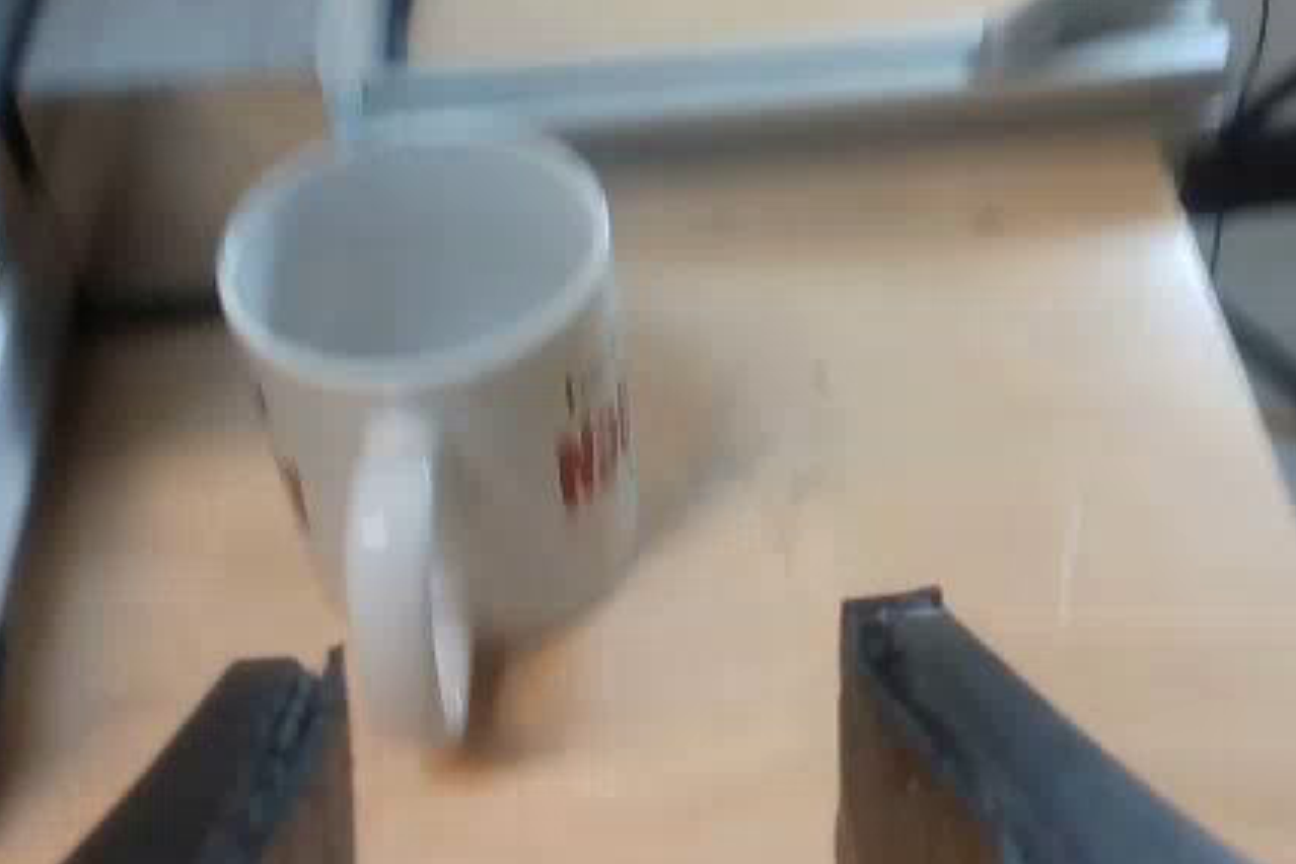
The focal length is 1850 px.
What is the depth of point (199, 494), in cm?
46.2
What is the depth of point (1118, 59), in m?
0.509
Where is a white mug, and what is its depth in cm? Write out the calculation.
Position in the image: (418, 296)
Opposite edges: (373, 139), (547, 629)
Size in pixels = sqrt((547 - 373)^2 + (629 - 139)^2) = 520 px
Actual size: about 11.5 cm
Depth = focal length * actual size / size in pixels = 1850 * 11.5 / 520 = 40.9 cm
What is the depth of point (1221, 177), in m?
1.530
